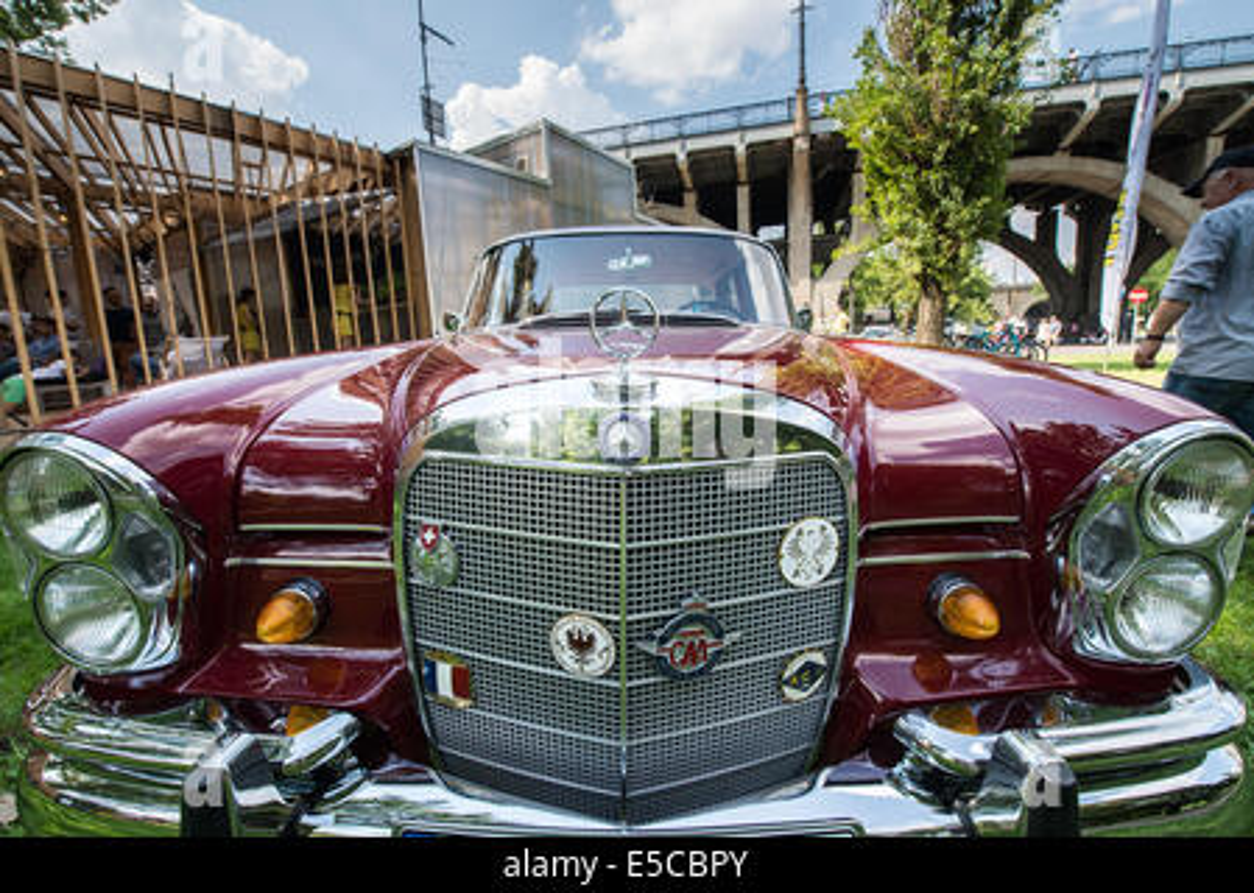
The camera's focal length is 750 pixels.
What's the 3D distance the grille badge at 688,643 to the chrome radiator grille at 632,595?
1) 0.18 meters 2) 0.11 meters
2
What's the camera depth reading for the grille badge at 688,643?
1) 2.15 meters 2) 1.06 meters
2
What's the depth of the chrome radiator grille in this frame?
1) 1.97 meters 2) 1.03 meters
2
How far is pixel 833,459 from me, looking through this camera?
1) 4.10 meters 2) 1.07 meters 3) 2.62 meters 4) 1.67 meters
2
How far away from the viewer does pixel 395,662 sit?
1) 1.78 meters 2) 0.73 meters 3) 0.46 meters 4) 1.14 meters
4
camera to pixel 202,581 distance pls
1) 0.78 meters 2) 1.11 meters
2
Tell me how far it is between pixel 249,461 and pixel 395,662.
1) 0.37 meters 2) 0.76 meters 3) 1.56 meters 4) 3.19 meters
1
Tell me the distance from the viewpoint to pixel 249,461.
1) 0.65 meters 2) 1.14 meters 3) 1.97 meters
2
